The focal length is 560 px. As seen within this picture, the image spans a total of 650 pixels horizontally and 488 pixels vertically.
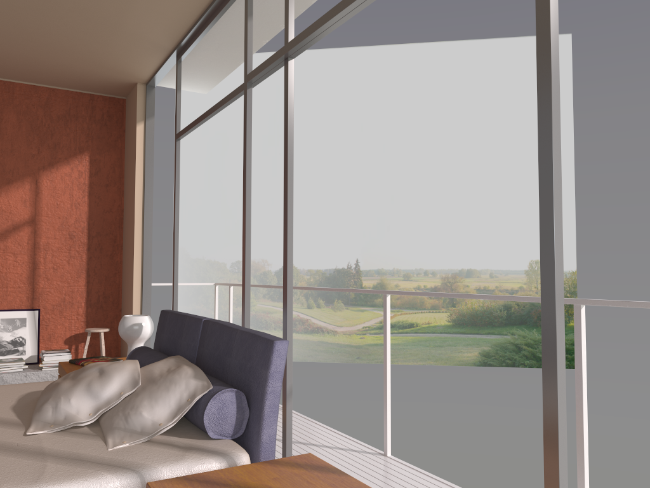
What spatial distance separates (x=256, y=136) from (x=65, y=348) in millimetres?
18260

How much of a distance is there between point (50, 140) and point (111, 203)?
0.88m

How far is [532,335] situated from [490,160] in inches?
270

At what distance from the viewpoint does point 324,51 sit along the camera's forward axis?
75.6 feet

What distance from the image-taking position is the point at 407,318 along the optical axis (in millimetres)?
21940

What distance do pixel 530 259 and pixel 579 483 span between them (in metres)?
20.2

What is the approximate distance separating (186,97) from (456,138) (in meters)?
11.3

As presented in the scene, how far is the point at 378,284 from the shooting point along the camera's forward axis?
72.8 ft

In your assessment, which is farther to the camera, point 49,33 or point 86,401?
point 49,33

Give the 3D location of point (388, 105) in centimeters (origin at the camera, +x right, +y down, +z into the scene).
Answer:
(252, -554, 2250)

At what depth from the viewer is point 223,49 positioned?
498cm

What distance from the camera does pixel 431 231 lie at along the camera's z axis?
22.0m

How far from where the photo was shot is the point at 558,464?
151 centimetres

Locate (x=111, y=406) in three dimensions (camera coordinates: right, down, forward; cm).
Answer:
(-87, 66, 228)

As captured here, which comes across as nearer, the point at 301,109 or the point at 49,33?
the point at 49,33

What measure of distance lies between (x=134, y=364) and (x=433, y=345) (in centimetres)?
2015

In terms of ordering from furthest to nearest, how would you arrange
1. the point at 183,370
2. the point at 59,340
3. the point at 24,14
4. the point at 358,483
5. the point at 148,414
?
the point at 59,340, the point at 24,14, the point at 183,370, the point at 148,414, the point at 358,483

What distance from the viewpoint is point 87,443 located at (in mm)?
2040

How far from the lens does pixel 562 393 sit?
1.53 m

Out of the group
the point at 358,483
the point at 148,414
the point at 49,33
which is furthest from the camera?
the point at 49,33

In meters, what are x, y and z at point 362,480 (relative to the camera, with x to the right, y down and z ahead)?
(0.20, 1.27, 3.04)

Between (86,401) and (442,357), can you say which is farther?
(442,357)

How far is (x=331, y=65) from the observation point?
22948 millimetres
